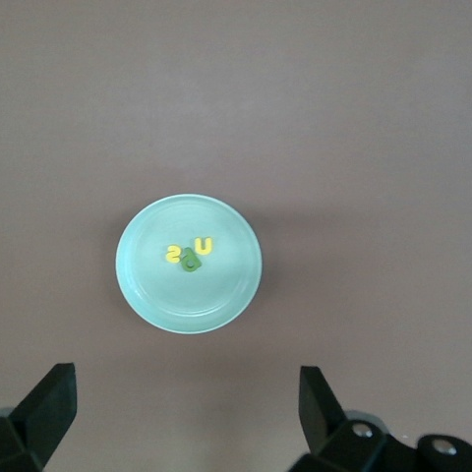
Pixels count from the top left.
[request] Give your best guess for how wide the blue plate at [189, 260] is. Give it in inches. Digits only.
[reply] 7.8
